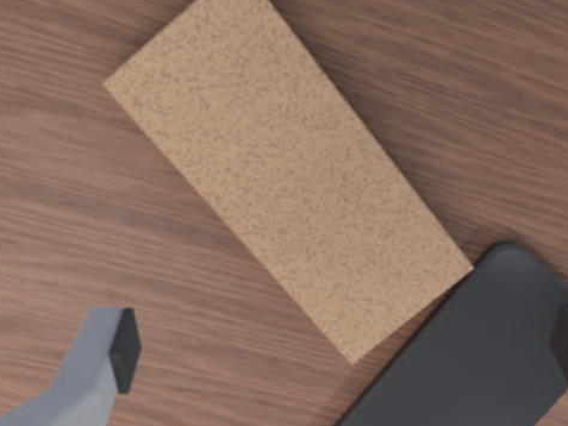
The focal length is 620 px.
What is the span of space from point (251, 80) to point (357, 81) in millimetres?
49

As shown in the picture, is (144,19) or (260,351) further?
(260,351)

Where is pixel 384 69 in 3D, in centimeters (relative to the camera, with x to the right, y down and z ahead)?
(4.0, -5.7, 24.9)

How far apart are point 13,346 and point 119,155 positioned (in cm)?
9.4

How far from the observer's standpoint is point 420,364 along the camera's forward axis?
271mm

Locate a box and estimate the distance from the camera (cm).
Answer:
(288,164), 23.1 cm

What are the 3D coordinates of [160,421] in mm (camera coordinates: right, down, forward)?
(-55, 93, 273)

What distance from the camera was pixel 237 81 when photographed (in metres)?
0.22

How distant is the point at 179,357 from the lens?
0.27 metres

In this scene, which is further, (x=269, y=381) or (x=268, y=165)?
(x=269, y=381)

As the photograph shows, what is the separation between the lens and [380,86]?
25.0 centimetres

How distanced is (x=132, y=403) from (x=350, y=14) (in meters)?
0.19

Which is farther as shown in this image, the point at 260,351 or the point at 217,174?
the point at 260,351

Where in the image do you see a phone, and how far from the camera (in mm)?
[450, 390], 275 mm

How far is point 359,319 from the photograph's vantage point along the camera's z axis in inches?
9.75

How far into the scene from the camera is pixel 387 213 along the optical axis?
0.24m

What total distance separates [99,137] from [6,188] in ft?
0.14

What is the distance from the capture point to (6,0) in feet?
0.75

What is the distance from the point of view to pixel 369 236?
0.24 m
